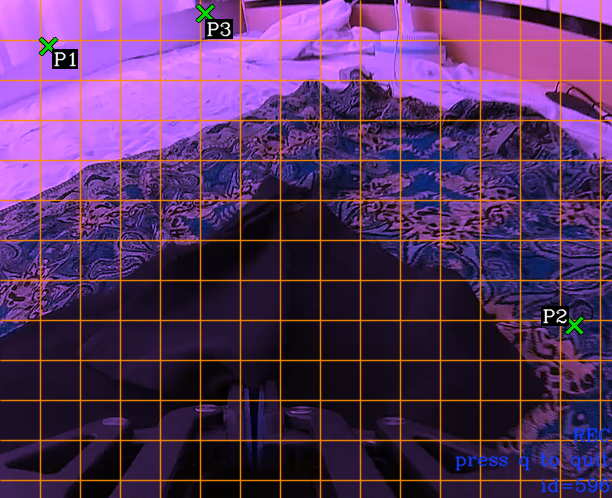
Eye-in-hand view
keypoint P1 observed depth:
120.4 cm.
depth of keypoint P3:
146.7 cm.
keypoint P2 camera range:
20.4 cm.
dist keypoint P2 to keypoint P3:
167.7 cm.
